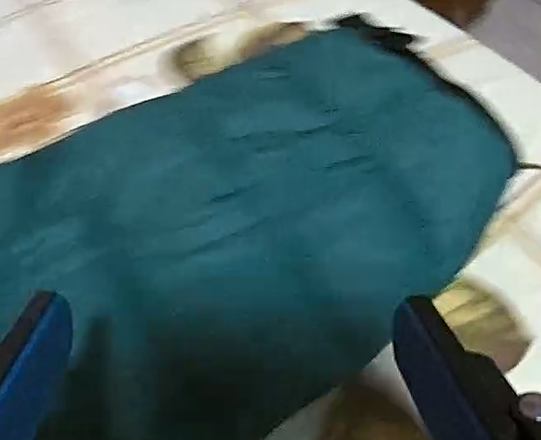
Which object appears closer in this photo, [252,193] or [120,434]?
[120,434]

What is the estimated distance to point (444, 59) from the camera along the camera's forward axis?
0.267m

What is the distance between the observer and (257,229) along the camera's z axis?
0.563 ft

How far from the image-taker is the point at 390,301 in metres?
0.166

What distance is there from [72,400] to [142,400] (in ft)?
0.069

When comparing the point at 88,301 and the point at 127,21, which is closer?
the point at 88,301

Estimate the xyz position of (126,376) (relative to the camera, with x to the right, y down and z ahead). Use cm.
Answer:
(-4.2, 4.7, 14.4)

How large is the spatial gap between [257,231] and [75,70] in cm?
16.0

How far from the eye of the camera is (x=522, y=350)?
169 millimetres

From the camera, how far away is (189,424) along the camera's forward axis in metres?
0.144

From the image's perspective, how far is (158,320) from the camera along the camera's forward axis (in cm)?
15.4

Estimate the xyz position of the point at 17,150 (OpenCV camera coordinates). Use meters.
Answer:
(-0.121, -0.031, 0.224)

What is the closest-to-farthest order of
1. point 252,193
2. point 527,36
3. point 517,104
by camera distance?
point 252,193 → point 517,104 → point 527,36

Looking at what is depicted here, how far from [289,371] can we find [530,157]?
0.515ft

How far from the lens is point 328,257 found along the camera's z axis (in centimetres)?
16.9

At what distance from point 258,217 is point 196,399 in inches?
2.51

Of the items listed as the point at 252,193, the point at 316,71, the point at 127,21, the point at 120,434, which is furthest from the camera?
the point at 127,21

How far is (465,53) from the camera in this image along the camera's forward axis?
0.272 metres

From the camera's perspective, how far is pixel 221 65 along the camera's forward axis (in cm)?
26.1

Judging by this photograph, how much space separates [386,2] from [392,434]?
260 millimetres

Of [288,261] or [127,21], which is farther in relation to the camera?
[127,21]

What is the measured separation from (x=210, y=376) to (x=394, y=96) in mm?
125

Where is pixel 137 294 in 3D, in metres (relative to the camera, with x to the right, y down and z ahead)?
(-0.042, 0.024, 0.158)
